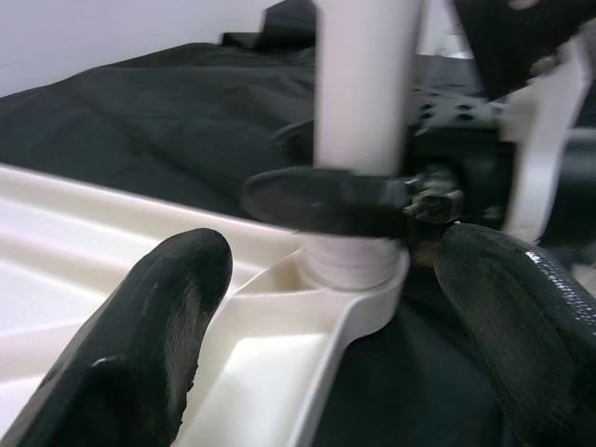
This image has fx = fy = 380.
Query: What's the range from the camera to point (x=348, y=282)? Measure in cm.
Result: around 16.0 cm
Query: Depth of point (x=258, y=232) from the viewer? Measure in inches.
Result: around 7.4 in
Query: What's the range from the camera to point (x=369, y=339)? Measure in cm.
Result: around 19.0 cm
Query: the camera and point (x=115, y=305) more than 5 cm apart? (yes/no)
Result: yes
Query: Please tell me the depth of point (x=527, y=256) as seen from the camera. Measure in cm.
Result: around 6.8 cm
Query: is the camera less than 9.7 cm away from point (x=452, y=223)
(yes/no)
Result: no
